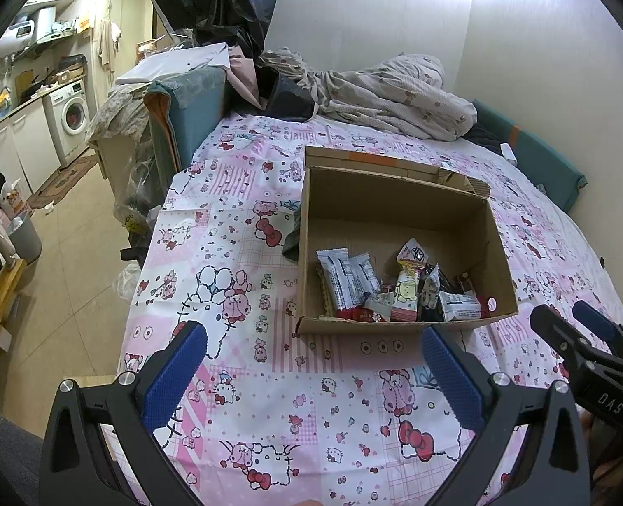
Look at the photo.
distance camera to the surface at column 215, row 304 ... 31 centimeters
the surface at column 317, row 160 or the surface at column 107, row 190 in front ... the surface at column 317, row 160
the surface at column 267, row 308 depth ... 32 centimeters
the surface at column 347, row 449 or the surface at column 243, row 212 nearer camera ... the surface at column 347, row 449
